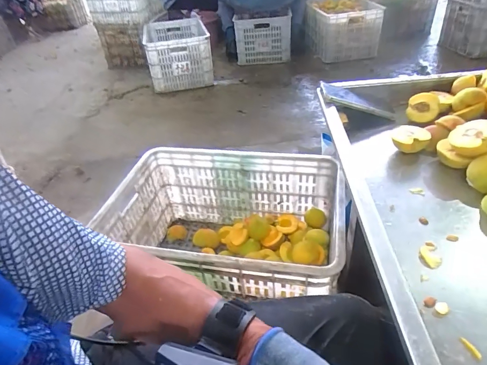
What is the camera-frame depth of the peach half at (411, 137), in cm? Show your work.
Opposite edges: (391, 138), (431, 138)
True size parallel to the image plane ~ 7.3 cm
Size in pixels = 431 - 391 = 40 px
Focal length ~ 340 px
Depth = focal length * true size / size in pixels = 340 * 7.3 / 40 = 62.0 cm
